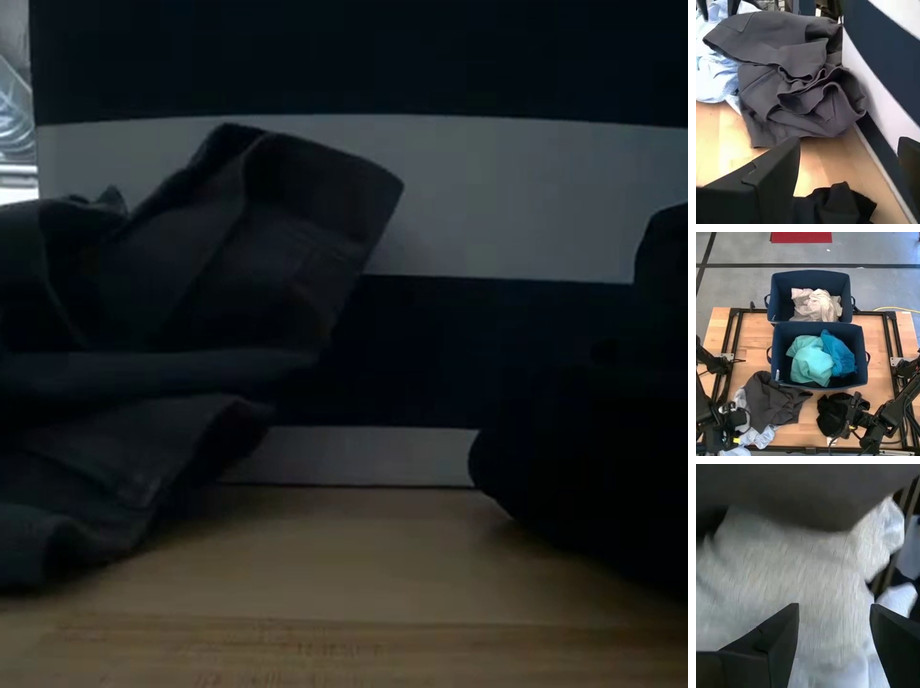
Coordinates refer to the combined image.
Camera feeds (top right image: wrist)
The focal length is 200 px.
the black garment @ column 834, row 204 forward offset from the gripper tips along the gripper's axis: 8 cm
lateral gap from the jaws to the black garment @ column 834, row 204: 1 cm to the left
